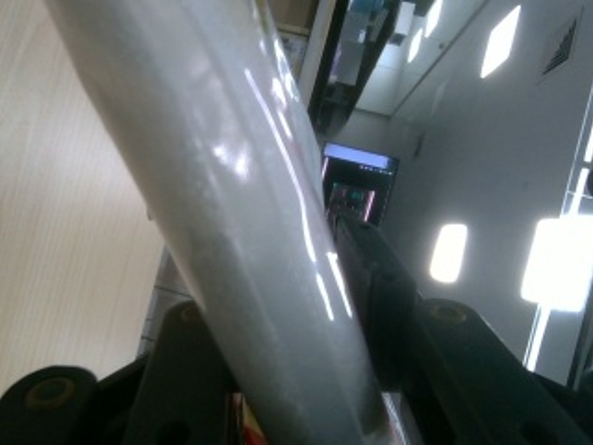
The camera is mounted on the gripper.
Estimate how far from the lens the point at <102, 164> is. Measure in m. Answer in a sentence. The point at <102, 164> is at a depth of 0.341 meters.
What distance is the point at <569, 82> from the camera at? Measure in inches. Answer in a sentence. In this image, the depth of the point at <569, 82> is roughly 115.9 inches.
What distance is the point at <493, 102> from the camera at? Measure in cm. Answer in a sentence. The distance between the lens and the point at <493, 102> is 352.3 centimeters.
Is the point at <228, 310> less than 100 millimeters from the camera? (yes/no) yes
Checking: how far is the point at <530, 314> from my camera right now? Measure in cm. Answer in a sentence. From the viewpoint of this photo, the point at <530, 314> is 276.9 centimeters away.
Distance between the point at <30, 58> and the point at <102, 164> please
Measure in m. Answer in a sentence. The vector from the point at <30, 58> to the point at <102, 164> has a length of 0.125 meters.
